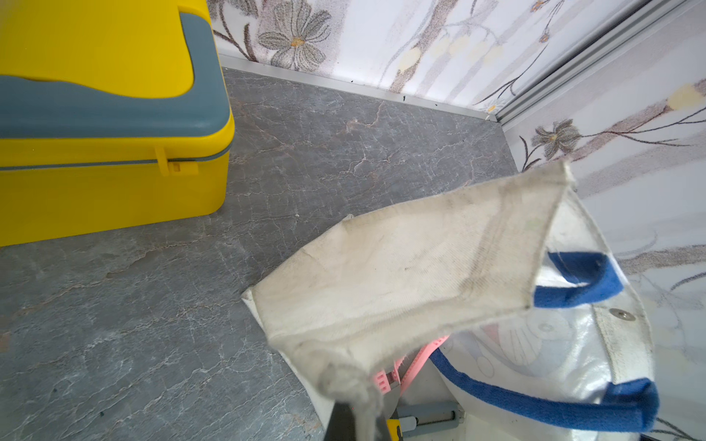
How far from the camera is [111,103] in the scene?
0.13 metres

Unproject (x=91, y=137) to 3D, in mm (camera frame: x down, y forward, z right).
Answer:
(-39, 126, -137)

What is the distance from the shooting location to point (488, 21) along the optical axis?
422mm

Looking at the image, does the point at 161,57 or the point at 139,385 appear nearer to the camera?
the point at 161,57

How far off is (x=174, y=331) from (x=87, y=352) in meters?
0.06

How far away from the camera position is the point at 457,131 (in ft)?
1.66

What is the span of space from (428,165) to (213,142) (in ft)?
1.20

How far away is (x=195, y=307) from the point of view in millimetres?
229

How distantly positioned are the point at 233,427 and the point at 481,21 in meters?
0.62

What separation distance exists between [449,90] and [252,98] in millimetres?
410

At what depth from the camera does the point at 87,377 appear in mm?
187

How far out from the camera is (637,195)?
20.22 inches

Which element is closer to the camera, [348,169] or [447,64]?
[348,169]

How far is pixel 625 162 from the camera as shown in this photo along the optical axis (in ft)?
1.71

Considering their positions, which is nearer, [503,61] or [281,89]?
[281,89]

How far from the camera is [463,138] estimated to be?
1.678ft

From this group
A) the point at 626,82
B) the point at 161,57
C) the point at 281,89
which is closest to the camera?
the point at 161,57

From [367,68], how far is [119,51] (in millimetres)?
353

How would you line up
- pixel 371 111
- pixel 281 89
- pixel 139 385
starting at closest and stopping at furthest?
pixel 139 385 → pixel 281 89 → pixel 371 111

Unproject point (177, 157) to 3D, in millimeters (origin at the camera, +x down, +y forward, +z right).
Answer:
(-35, 152, -112)

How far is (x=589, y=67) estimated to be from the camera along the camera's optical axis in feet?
1.77

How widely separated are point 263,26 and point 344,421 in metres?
0.39

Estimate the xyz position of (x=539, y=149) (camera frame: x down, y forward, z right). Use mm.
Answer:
(-166, 639, 473)
